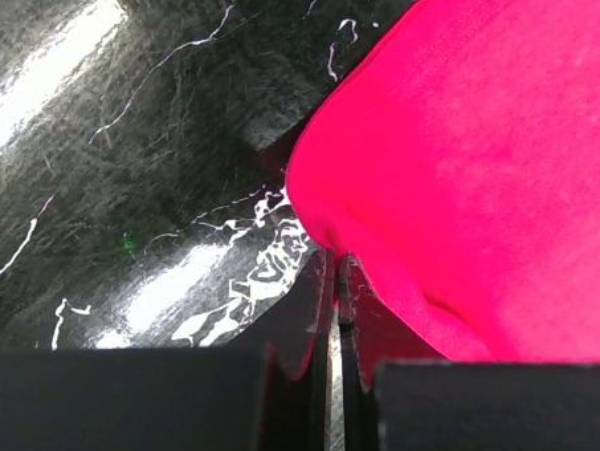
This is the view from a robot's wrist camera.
lens-to-point at (21, 182) distance	7.1 inches
depth reading for the point at (65, 260)	7.5 inches
sensor-to-point at (151, 86) distance	7.1 inches
Euclidean distance the point at (526, 39) to the point at (315, 182)	4.2 inches
line length the point at (65, 260) to the point at (476, 57)	6.9 inches
